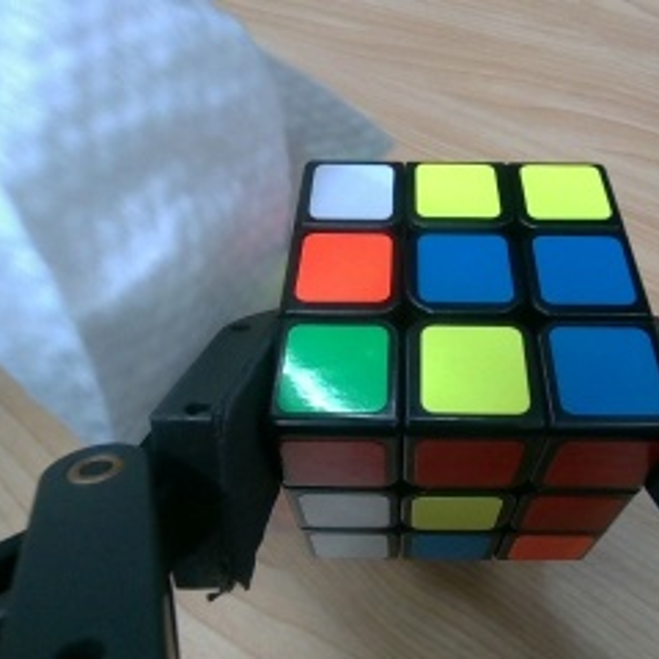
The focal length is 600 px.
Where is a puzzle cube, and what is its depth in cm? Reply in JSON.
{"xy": [473, 413], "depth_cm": 6.9}
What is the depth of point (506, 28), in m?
0.32
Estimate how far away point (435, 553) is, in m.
0.10
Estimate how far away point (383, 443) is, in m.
0.07
